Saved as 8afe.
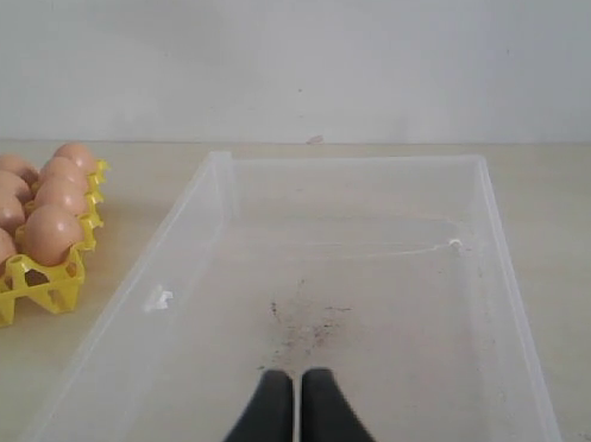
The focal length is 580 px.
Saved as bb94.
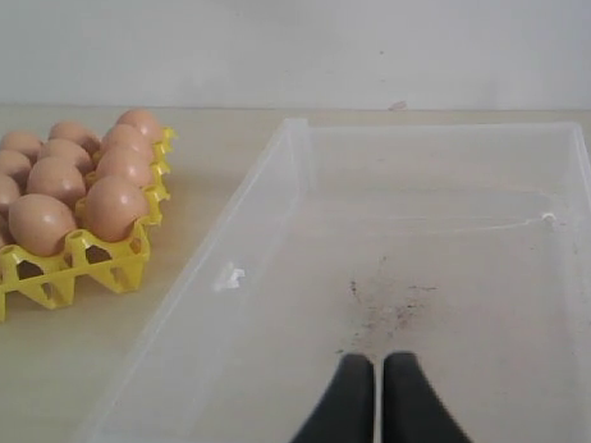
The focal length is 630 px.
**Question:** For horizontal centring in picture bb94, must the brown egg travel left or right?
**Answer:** Right

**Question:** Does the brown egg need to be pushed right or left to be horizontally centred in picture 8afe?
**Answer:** Right

